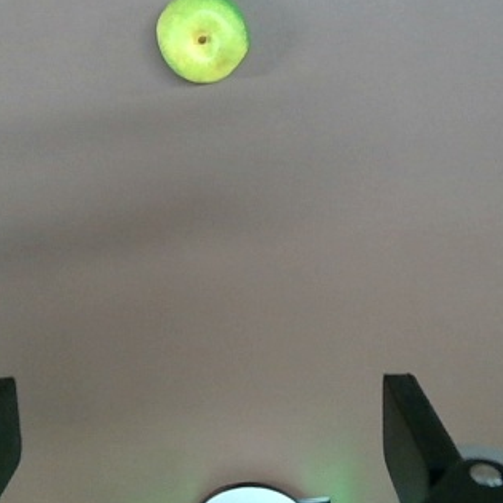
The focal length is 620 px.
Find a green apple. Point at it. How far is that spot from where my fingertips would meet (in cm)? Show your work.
Where the fingertips would meet: pixel (200, 387), depth ~ 16.4 cm
Green apple: pixel (200, 27), depth ~ 52.1 cm
Forward = object depth - fingertip depth = 52.1 - 16.4 = 35.7 cm
Right of the fingertips ~ -2.4 cm
Down from the fingertips ~ -17.3 cm
Straight-line distance = sqrt(forward**2 + right**2 + down**2) = sqrt(35.7**2 + (-2.4)**2 + (-17.3)**2) = 39.7 cm
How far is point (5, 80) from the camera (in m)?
0.601
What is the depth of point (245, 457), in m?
0.704
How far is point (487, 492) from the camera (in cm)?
9.9
